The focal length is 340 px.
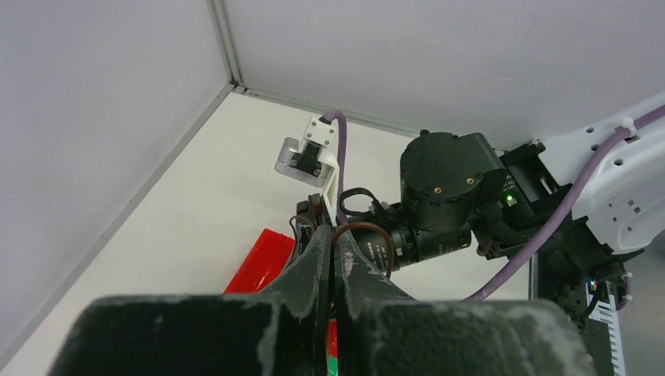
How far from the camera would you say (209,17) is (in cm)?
72.1

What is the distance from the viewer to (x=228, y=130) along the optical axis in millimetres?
744

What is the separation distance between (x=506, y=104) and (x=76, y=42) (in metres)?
0.753

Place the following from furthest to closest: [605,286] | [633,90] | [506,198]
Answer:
[633,90], [605,286], [506,198]

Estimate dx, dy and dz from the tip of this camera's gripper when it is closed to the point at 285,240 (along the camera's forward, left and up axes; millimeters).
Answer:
(361, 76, -58)

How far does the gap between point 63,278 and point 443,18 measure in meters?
0.782

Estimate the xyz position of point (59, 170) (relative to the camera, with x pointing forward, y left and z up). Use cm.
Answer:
(49.9, 41.4, 2.8)

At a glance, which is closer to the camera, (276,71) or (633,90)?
(633,90)

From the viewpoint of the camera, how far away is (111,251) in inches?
22.64

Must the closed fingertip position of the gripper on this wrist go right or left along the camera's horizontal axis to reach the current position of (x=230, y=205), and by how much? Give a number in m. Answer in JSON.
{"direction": "left", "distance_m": 0.199}

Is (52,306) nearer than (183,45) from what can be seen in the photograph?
Yes

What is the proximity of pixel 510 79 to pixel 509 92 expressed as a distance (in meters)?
0.030

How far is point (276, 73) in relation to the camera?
2.694ft

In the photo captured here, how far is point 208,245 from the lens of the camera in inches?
23.06

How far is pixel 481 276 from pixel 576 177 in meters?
0.343

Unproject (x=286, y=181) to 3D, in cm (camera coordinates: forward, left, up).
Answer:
(66.7, 10.0, 1.5)

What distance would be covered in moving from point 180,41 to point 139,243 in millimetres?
393

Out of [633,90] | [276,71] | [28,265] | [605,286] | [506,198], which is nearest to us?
[506,198]

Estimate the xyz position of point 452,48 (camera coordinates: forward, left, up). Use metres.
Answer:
(0.640, -0.218, 0.267)

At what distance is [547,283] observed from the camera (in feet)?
1.785

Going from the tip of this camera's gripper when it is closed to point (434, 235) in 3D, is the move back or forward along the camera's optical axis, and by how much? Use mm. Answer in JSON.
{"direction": "forward", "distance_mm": 129}

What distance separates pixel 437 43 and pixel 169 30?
0.505 meters

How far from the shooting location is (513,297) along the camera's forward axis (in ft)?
1.788

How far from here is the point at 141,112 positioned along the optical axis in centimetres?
61.7

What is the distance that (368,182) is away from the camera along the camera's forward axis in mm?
669

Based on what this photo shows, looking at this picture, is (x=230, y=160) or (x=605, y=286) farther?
(x=230, y=160)

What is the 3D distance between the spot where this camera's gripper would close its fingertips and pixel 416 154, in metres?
0.114
